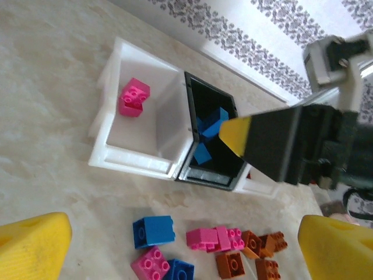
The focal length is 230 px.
Looking through the camera, the black tray at column 210, row 176 is about 36.2 cm away.
The distance from the camera to the surface at column 38, row 182 is 24.8 cm.
Relative to the camera, the surface at column 157, row 111 sits at a depth of 41.1 cm.
Between the surface at column 32, row 103 and the surface at column 28, row 241, the object deeper in the scene is the surface at column 32, row 103.
Going straight from the black tray at column 210, row 176 to the surface at column 214, row 49 covers 44.2 cm.
The real-world distance between the surface at column 157, row 239 and the surface at column 28, row 241 is approximately 21.2 cm.
